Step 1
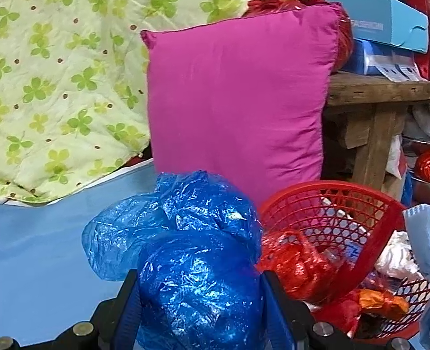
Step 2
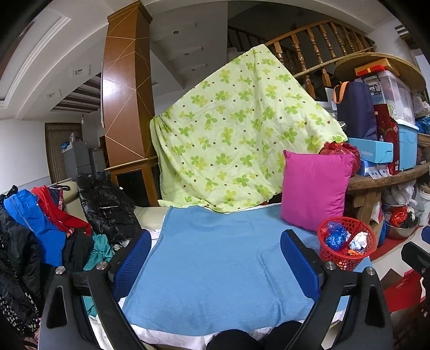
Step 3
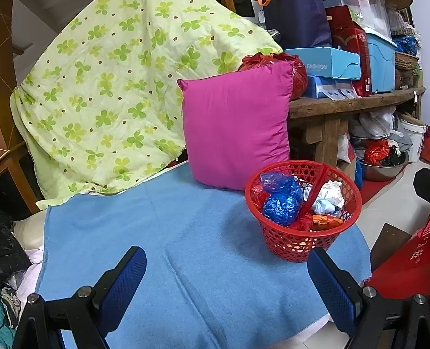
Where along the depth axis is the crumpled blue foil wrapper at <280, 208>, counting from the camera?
approx. 348 mm

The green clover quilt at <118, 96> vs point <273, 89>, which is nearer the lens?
point <273, 89>

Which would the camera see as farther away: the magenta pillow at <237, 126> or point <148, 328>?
the magenta pillow at <237, 126>

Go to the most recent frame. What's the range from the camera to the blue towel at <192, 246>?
approx. 485 mm

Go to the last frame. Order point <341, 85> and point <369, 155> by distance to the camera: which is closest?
point <341, 85>

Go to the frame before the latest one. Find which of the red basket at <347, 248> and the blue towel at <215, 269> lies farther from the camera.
the blue towel

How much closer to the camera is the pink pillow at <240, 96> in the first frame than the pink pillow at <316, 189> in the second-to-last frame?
224 mm

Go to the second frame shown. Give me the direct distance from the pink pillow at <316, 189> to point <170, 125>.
approx. 1204 mm

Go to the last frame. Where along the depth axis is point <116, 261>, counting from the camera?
approx. 490 mm

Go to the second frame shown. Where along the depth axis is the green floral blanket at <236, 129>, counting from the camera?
approx. 1293 mm

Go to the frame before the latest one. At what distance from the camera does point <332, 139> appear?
approx. 708 mm

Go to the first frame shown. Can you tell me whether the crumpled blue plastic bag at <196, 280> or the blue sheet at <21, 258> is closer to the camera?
the crumpled blue plastic bag

